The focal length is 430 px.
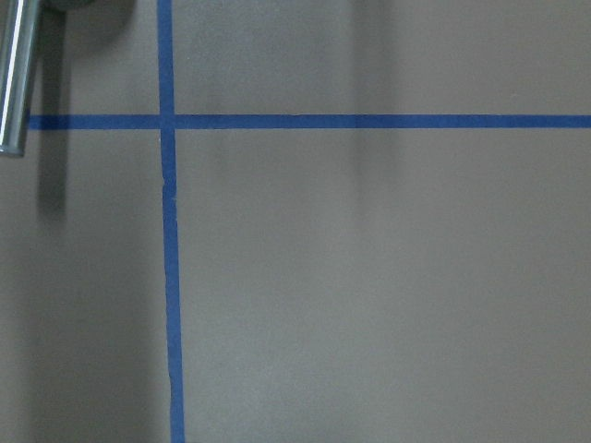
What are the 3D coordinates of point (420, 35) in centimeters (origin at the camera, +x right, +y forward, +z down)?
(9.2, 31.6, -13.7)

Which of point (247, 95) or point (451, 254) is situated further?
point (451, 254)

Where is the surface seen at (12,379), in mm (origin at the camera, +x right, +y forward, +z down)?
(-197, 294, 111)

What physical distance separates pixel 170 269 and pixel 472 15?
29.1cm

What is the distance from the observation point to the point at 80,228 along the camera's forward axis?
0.29m

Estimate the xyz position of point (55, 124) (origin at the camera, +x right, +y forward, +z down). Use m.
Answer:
(-0.164, 0.290, -0.065)

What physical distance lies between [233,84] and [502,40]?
0.21 meters

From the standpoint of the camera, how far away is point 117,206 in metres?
0.30

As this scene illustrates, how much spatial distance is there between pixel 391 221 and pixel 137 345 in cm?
20.4

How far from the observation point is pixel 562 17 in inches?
12.93

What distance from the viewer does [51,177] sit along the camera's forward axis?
0.954ft

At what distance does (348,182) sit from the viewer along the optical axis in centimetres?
31.5

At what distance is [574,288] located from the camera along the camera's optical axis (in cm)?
33.9

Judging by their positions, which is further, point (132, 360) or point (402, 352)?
point (402, 352)

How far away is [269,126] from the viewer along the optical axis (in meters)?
0.31

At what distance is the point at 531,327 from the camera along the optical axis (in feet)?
1.10

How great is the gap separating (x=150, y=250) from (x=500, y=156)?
0.27 metres

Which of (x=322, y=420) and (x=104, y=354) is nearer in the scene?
(x=104, y=354)

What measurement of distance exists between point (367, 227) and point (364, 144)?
0.06m

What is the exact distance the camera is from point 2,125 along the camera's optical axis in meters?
0.23

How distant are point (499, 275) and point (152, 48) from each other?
0.30 metres
